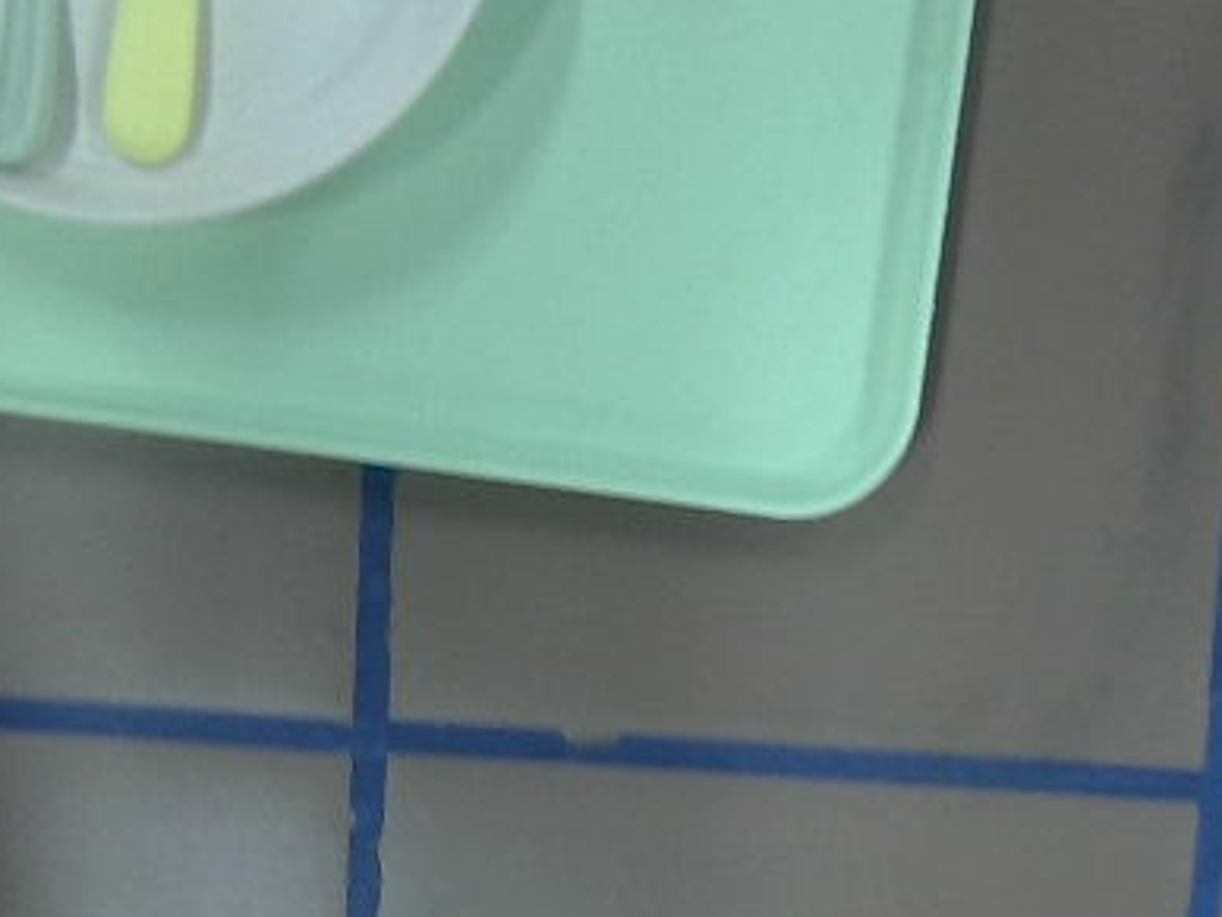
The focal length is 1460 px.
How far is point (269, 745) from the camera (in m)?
0.416
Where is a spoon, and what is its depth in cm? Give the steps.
Location: (162, 11)
Opposite edges: (117, 15), (202, 20)
Size in pixels = sqrt((202 - 117)^2 + (20 - 15)^2) = 85 px
Physical size: about 2.2 cm
Distance from the camera = focal length * physical size / size in pixels = 1460 * 2.2 / 85 = 37.8 cm
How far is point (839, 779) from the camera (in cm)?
42.3
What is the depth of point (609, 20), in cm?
39.4
